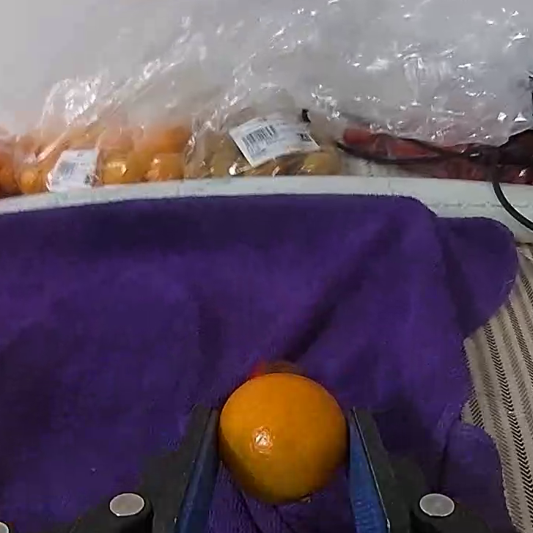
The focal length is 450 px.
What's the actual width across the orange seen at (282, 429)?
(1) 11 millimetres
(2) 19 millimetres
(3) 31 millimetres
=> (3)
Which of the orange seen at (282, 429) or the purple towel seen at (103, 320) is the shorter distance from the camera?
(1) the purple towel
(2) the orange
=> (2)
